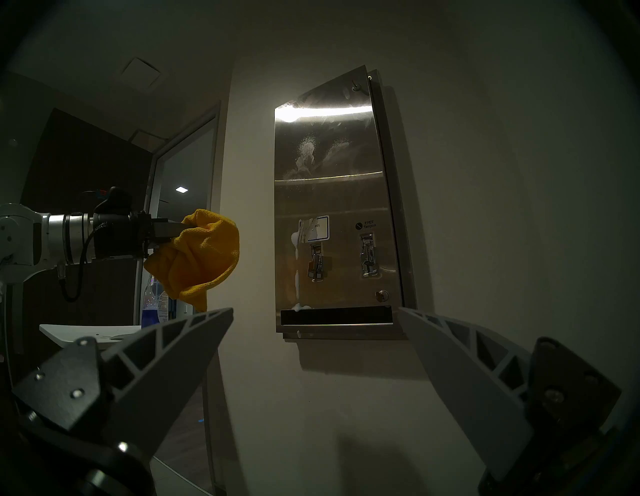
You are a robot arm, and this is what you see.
[request] Is the spot at pixel (x=93, y=169) more in the foreground than the spot at pixel (x=332, y=336)? (yes/no)
[reply] no
[request] Which is further into the scene, the spot at pixel (x=479, y=104) or the spot at pixel (x=163, y=76)?
[reply] spot at pixel (x=163, y=76)
[request] The spot at pixel (x=501, y=75) vs the spot at pixel (x=171, y=464): is the first one farther from the camera? (yes/no)
[reply] no
[request] Estimate depth: the spot at pixel (x=195, y=200). (Unit: metres)
[reply] 3.62
[request] how far between the spot at pixel (x=171, y=464) and the spot at pixel (x=501, y=75)
(Unit: metres)
[reply] 2.58
